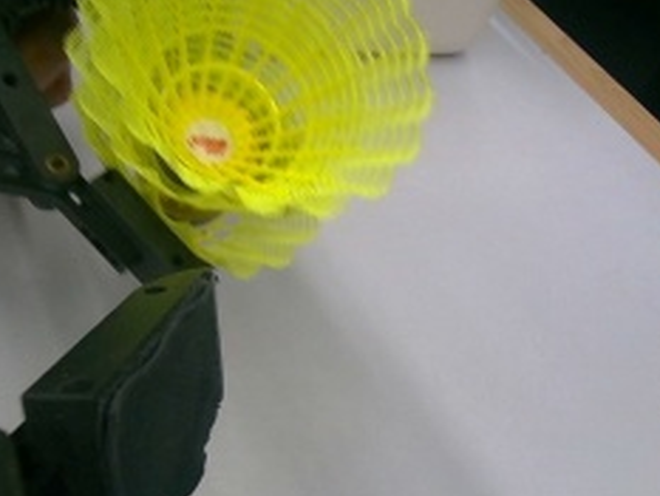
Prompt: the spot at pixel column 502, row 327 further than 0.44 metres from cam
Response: No

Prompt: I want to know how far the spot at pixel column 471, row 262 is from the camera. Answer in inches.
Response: Close to 12.1 inches.

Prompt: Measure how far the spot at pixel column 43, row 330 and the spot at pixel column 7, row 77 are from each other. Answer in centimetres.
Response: Best guess: 9.6 centimetres.

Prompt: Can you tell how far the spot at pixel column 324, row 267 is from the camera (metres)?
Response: The spot at pixel column 324, row 267 sits about 0.277 metres away.

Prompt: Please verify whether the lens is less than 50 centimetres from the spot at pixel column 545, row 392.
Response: Yes

